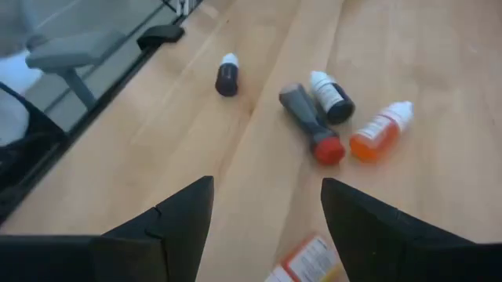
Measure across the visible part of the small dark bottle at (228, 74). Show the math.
Actual size ≈ 1.7 cm
Opposite edges: (217, 74), (238, 75)
Size in pixels = √((238 − 217)² + (75 − 74)²) = 21 px
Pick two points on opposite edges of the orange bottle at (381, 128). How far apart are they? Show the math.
Actual size ≈ 2.0 cm
Opposite edges: (373, 118), (394, 144)
Size in pixels = √((394 − 373)² + (144 − 118)²) = 33 px
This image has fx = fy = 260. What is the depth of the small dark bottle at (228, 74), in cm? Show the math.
Depth = focal length × actual size / size in pixels = 260 × 1.7 / 21 = 21.0 cm
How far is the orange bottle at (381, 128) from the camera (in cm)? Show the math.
Depth = focal length × actual size / size in pixels = 260 × 2.0 / 33 = 15.8 cm
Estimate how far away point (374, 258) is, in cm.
6.9
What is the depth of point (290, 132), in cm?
18.0
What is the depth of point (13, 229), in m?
0.178
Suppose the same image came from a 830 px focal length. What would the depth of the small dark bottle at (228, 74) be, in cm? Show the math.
Depth = focal length × actual size / size in pixels = 830 × 1.7 / 21 = 67.2 cm
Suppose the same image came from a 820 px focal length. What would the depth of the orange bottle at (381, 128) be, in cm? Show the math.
Depth = focal length × actual size / size in pixels = 820 × 2.0 / 33 = 49.7 cm
